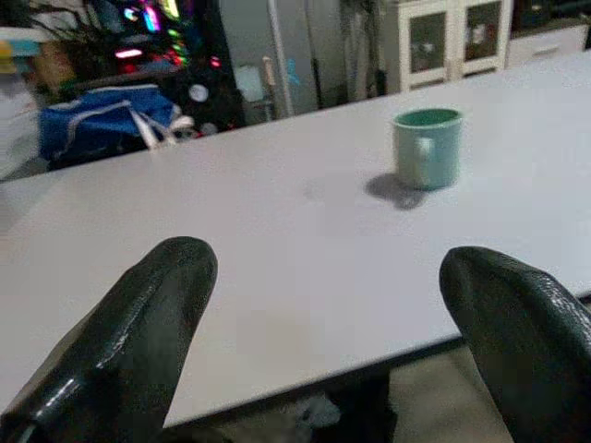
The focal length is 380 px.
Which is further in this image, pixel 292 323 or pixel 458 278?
pixel 292 323

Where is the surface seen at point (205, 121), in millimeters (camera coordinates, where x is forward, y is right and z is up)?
(1052, -259, 279)

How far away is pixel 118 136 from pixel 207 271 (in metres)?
0.85

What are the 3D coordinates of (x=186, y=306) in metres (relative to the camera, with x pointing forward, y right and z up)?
(0.085, -0.025, -0.020)

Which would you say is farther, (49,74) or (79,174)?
(49,74)

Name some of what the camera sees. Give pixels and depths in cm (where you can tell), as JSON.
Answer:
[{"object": "mug", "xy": [426, 147], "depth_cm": 40.8}, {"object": "white cabinet", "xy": [444, 36]}, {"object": "blue bag", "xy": [102, 115], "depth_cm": 81.0}]

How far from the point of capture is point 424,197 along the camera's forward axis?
0.42 m

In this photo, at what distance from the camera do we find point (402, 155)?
44.3 centimetres

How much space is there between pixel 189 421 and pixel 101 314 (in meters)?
0.20

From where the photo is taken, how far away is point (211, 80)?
102.9cm

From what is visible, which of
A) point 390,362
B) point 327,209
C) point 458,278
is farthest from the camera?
point 327,209

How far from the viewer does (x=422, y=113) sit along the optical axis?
0.47 m

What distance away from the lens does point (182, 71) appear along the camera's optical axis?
3.285 ft

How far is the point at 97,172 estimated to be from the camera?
29.22 inches

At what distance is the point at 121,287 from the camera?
0.07 m

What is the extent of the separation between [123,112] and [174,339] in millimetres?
862

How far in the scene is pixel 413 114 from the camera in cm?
46.7

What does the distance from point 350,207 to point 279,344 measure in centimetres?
20.3
